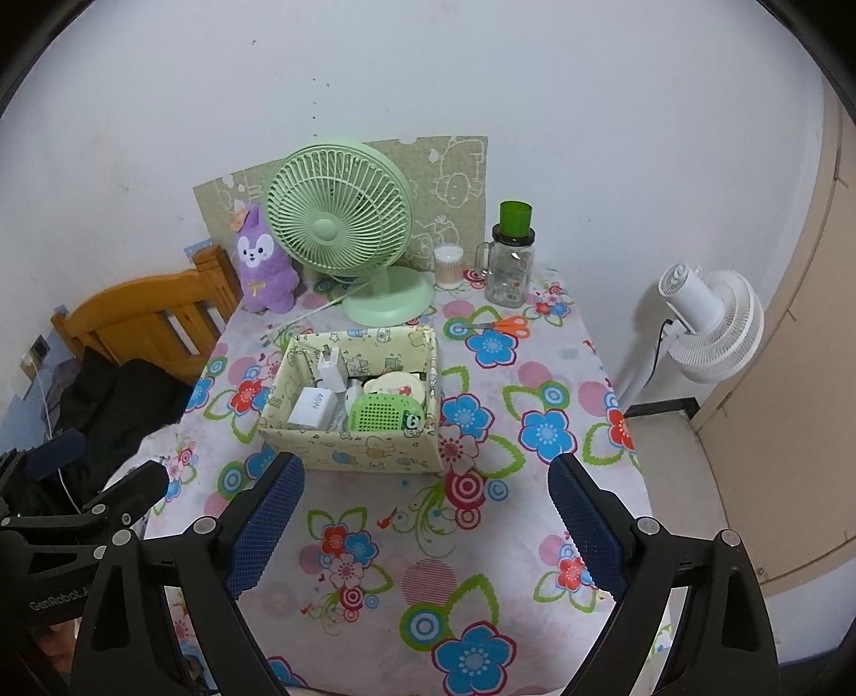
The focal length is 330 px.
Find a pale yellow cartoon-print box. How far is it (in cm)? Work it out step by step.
Location: (369, 351)
Endpoints: (348, 330), (351, 471)
Span in pixels = sqrt((351 - 348)^2 + (471 - 330)^2) = 141 px
Actual span: about 17.7 cm
Depth = focal length * actual span / span in pixels = 330 * 17.7 / 141 = 41.4 cm
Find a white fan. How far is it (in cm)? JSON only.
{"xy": [702, 356], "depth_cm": 53.5}
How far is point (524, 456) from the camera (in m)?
0.39
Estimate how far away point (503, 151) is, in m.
0.49
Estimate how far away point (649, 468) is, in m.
1.05
